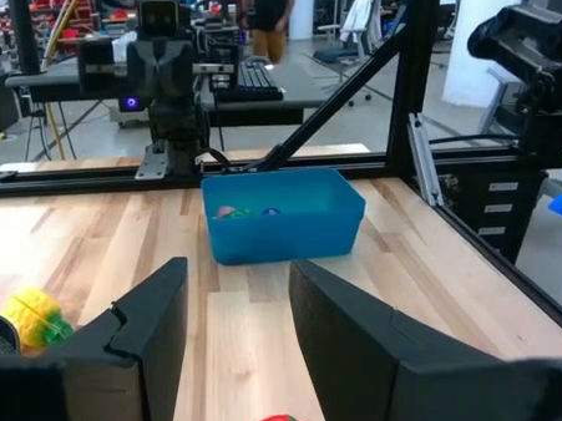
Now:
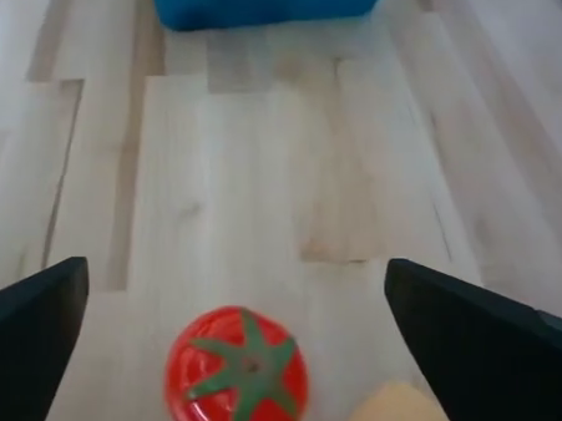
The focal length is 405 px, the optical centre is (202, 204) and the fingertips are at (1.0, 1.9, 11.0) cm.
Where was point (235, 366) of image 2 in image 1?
out of view
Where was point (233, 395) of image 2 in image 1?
out of view
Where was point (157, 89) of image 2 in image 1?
[215, 300]
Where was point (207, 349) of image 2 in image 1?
out of view
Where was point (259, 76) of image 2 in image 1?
[282, 291]
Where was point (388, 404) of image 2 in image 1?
out of view
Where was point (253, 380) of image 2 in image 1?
out of view
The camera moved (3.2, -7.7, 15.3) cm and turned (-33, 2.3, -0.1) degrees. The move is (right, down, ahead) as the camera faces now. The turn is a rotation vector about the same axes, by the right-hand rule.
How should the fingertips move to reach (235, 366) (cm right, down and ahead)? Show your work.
Match in image 1: out of view, so can't triangulate
Depth by eye ≈ 15.1 cm
Right of the camera = (x − centre x) × depth / focal length = (235 − 202) × 15.1 / 405 = 1.2 cm
Down from the camera = (y − centre y) × depth / focal length = (366 − 204) × 15.1 / 405 = 6.0 cm
Offset = (right, down, depth) − fingertips = (1.2, 6.0, 15.1) − (1.0, 1.9, 11.0) = (0.2, 4.1, 4.1) cm
Between the fingers? no
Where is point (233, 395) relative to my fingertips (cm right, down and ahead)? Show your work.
Match in image 1: out of view, so can't triangulate
Depth by eye ≈ 14.4 cm
Right of the camera = (x − centre x) × depth / focal length = (233 − 202) × 14.4 / 405 = 1.1 cm
Down from the camera = (y − centre y) × depth / focal length = (395 − 204) × 14.4 / 405 = 6.8 cm
Offset = (right, down, depth) − fingertips = (1.1, 6.8, 14.4) − (1.0, 1.9, 11.0) = (0.1, 4.9, 3.4) cm
Between the fingers? no
